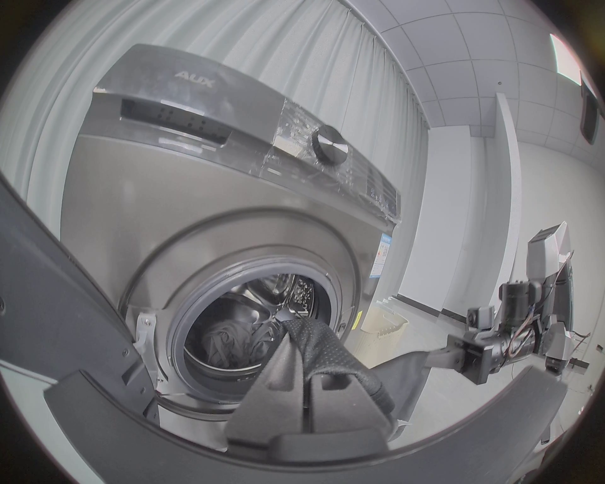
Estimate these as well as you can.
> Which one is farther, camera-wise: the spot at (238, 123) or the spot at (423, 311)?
The spot at (423, 311).
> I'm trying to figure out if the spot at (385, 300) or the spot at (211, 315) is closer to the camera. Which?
The spot at (211, 315).
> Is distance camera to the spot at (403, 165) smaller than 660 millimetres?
No.
